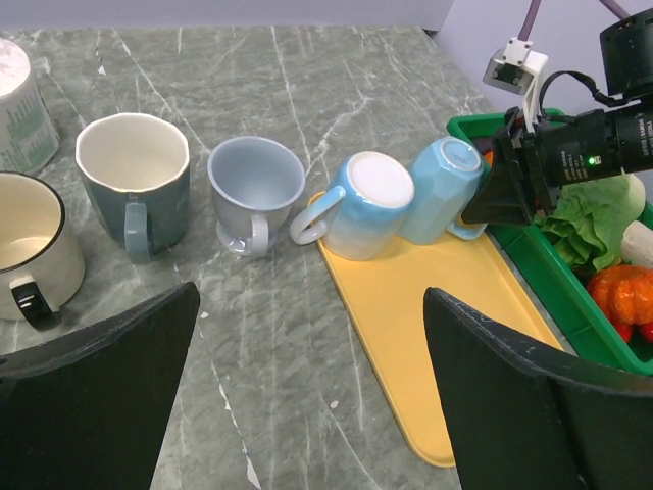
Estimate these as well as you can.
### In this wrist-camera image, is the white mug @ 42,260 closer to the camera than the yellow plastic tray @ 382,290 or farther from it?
closer

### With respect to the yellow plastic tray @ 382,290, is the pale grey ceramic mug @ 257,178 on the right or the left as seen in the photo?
left

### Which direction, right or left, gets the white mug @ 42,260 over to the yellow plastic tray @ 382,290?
right

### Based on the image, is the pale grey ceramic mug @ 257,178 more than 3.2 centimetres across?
Yes

